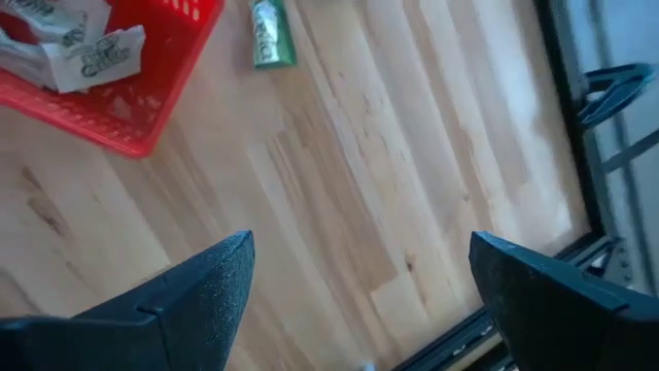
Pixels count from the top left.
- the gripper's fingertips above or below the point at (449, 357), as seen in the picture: above
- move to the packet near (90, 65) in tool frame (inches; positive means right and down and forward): [-7, -2, 5]
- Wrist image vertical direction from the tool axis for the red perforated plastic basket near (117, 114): up
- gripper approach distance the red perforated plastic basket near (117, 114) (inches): 5
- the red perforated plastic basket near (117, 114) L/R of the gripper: left
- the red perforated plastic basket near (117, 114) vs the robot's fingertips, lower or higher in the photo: higher
